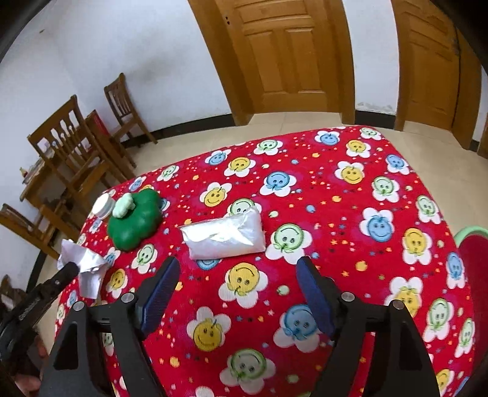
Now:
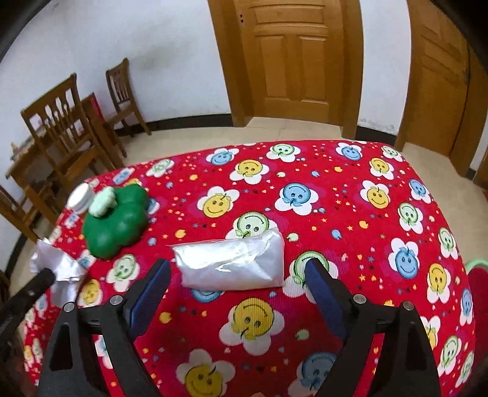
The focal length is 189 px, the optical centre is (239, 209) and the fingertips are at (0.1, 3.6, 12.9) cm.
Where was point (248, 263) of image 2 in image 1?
[235, 233]
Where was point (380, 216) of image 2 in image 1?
[353, 191]
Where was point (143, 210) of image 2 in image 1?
[157, 208]
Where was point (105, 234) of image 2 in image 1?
[128, 230]
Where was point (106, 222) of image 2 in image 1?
[127, 221]
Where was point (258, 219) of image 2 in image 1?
[246, 203]
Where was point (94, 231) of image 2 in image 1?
[117, 230]
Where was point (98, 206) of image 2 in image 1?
[120, 209]
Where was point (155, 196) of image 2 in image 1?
[166, 196]
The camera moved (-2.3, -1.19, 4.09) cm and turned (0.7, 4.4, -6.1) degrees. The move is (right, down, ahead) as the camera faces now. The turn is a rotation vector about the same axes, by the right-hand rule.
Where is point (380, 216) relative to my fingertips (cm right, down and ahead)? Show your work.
In image 1: (353, 191)
Lens distortion: too large to triangulate
Estimated depth ≈ 13.6 cm
Right of the camera ≈ 12.8 cm
Down from the camera ≈ 0.7 cm
Offset = (right, down, depth) − fingertips = (12.8, 0.7, 13.6) − (0.1, 3.6, 12.9) = (12.7, -2.9, 0.7) cm
Between the fingers? no
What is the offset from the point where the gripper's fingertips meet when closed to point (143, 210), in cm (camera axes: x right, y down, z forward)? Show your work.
In image 1: (157, 208)
Lens distortion: too large to triangulate
Estimated depth ≈ 17.1 cm
Right of the camera ≈ -9.7 cm
Down from the camera ≈ 0.2 cm
Offset = (right, down, depth) − fingertips = (-9.7, 0.2, 17.1) − (0.1, 3.6, 12.9) = (-9.8, -3.4, 4.2) cm
Between the fingers? no
